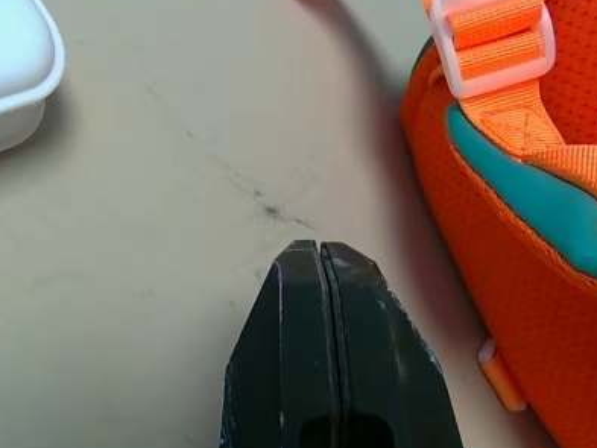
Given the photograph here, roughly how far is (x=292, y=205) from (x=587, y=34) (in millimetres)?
105

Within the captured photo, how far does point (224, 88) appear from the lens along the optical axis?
0.647 feet

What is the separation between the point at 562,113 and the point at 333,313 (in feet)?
0.444

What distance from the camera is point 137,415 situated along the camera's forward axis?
0.474ft

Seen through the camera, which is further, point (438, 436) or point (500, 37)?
point (500, 37)

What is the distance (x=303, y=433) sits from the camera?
8.0 centimetres

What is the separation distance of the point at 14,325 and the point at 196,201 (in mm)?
62

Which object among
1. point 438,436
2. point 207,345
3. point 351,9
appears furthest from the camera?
point 351,9

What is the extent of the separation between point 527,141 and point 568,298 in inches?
1.89

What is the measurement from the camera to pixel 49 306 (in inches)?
5.56

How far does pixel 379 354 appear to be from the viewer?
3.50 inches

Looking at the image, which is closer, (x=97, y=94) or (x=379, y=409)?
(x=379, y=409)

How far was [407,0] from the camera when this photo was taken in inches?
11.04

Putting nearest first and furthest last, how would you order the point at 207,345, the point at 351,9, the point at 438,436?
the point at 438,436 → the point at 207,345 → the point at 351,9

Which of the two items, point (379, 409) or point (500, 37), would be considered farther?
point (500, 37)

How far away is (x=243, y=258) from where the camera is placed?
178mm

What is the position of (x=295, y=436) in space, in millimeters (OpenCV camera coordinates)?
(0, 28, 78)

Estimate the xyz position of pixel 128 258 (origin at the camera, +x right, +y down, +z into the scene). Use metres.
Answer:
(-0.045, 0.009, 0.157)

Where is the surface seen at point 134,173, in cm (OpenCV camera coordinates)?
(-4.6, -1.4, 16.7)

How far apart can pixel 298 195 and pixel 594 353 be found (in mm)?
102

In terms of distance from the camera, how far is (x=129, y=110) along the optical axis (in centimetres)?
17.3

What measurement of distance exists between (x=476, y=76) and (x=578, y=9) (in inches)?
1.71

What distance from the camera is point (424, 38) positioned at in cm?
27.6
